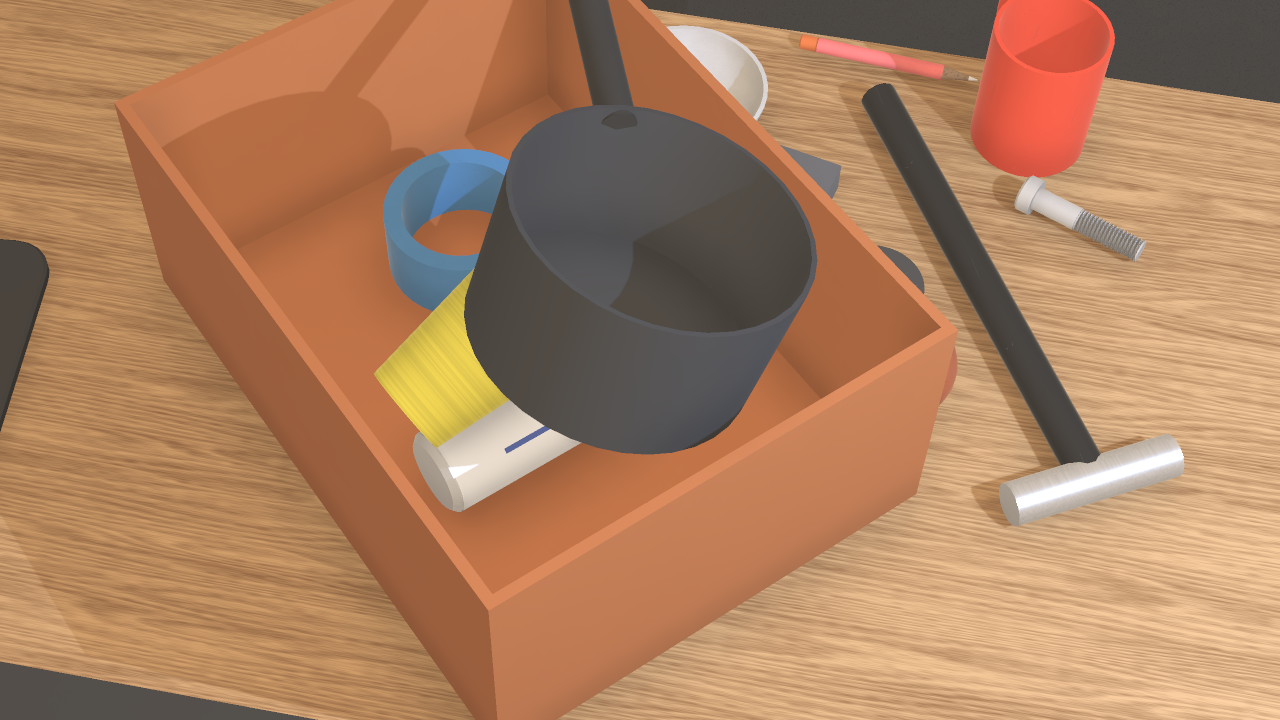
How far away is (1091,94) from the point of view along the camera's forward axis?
133.0 cm

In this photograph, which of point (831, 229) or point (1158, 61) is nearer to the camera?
point (831, 229)

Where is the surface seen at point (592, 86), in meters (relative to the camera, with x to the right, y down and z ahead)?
(-0.026, -0.150, 1.121)

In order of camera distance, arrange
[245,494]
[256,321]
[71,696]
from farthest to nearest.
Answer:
[245,494] > [256,321] > [71,696]

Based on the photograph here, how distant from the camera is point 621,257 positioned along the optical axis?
3.817ft

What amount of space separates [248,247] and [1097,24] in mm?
576

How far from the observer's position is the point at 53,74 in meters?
1.418

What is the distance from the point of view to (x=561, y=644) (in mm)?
1077

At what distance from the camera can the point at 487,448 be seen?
1.188 metres

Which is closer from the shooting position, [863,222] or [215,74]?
[215,74]

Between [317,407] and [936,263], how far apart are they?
1.464 ft

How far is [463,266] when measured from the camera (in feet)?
4.152

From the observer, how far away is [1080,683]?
1168mm

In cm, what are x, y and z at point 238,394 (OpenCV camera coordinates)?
(-25.0, 2.1, 126.8)

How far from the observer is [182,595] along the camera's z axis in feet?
3.895

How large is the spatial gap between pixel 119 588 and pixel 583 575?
31.7 centimetres

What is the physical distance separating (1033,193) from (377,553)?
0.501 meters

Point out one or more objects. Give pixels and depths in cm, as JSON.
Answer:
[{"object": "pen", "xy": [880, 58], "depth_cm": 143.1}, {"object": "mug", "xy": [1034, 102], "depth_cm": 132.5}]
